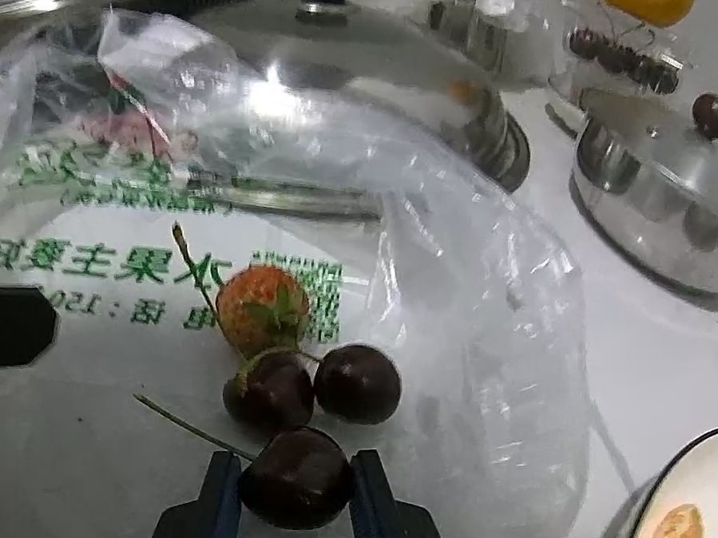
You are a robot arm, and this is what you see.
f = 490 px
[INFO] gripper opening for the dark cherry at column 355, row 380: 0.026 m
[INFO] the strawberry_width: 0.030 m
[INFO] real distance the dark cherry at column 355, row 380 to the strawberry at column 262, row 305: 0.039 m
